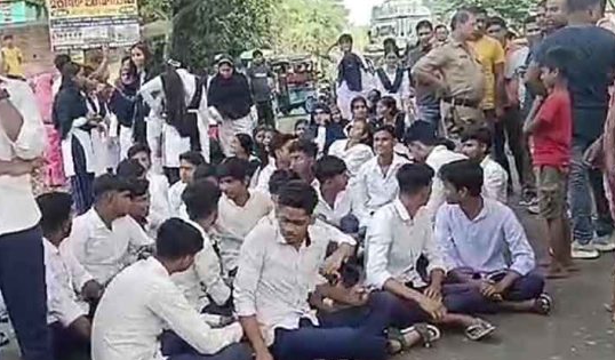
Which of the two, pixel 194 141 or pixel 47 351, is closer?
pixel 47 351

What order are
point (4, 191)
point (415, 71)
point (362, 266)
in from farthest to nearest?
1. point (415, 71)
2. point (362, 266)
3. point (4, 191)

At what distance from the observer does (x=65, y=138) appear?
8792 millimetres

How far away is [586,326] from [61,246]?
260cm

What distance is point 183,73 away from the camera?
31.2 ft

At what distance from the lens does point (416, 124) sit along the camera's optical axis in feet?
24.3

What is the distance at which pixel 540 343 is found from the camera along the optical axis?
4901mm

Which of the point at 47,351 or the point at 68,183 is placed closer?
the point at 47,351

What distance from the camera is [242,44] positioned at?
19.3m

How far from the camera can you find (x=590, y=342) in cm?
488

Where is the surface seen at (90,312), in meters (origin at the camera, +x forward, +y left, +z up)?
(5.03, 1.06, -0.65)

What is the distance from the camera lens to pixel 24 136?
3.69m

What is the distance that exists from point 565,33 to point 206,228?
2484 millimetres

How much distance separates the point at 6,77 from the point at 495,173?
3484 mm

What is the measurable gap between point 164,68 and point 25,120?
235 inches

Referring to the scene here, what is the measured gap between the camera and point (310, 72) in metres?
19.4

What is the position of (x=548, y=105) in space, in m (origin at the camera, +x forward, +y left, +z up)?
(6.06, -1.38, 0.43)

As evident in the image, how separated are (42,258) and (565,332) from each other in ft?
8.47

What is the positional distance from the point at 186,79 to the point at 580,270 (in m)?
4.47

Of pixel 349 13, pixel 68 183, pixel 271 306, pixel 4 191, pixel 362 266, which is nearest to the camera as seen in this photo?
pixel 4 191

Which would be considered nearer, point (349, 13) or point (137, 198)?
point (137, 198)

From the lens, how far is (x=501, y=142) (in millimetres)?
8684

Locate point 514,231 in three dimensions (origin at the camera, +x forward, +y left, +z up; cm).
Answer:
(548, -108, -27)
